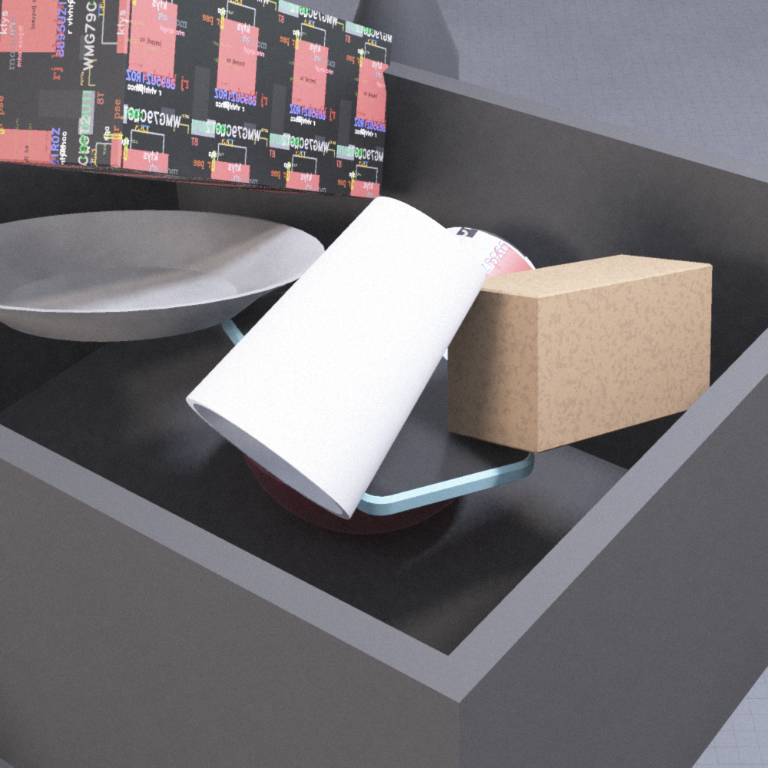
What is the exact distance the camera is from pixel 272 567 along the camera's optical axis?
42.8 cm

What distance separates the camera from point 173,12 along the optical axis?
1.812 ft

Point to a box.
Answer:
(580, 351)

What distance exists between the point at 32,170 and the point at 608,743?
0.407 metres

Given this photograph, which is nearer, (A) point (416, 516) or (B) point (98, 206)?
(A) point (416, 516)

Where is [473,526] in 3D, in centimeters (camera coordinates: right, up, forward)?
(4.0, -6.4, 69.1)

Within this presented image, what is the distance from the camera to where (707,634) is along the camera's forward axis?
538mm

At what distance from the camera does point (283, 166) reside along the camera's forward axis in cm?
62.8

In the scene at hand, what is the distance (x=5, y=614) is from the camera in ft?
1.727

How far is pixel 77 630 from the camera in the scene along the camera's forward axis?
0.499 m

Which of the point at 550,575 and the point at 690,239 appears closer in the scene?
the point at 550,575

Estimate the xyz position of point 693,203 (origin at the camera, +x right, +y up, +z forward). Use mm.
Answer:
(125, 73, 622)

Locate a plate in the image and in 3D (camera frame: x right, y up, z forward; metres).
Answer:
(142, 271), at (-0.105, 0.049, 0.667)

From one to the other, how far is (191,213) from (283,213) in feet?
0.299

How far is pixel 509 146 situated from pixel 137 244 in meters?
0.171

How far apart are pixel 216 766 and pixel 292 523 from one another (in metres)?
0.220

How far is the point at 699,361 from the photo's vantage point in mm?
587

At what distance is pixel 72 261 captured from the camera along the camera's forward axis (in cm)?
67.1

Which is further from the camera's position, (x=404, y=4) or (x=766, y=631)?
(x=404, y=4)
